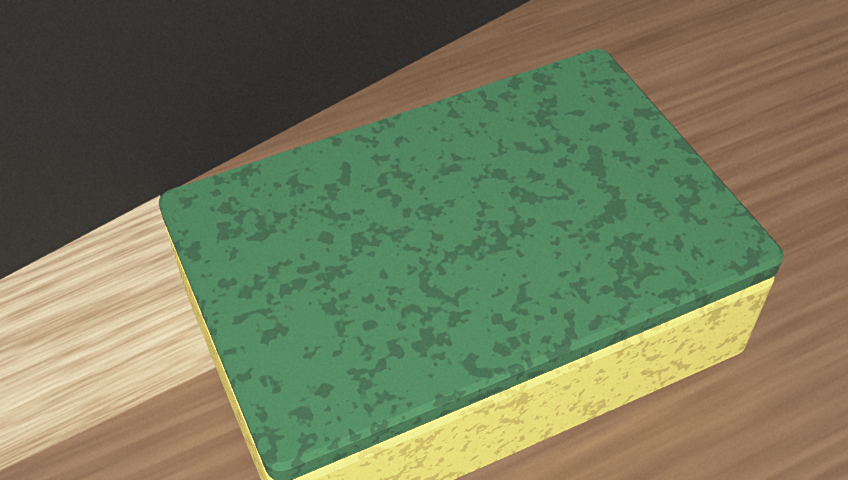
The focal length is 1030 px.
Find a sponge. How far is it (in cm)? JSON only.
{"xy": [466, 276], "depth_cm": 19.2}
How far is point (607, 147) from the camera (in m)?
0.212
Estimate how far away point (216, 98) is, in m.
0.242
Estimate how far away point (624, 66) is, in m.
0.279
